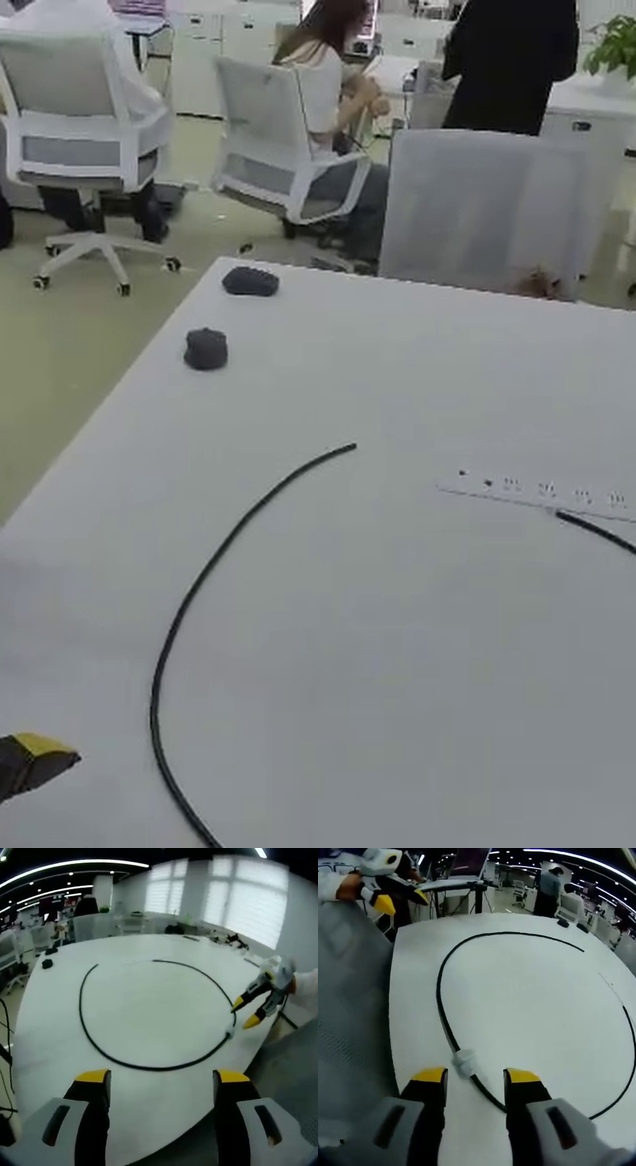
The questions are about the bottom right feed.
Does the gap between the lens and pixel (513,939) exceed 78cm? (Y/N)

N

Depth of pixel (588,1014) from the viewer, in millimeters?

Close to 219mm.

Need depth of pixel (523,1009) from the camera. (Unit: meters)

The depth is 0.216m.

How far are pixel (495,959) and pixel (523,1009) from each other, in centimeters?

approx 13.6cm

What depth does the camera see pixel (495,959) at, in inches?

The camera is 11.5in from pixel (495,959).

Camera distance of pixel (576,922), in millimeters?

It's 1595mm away.

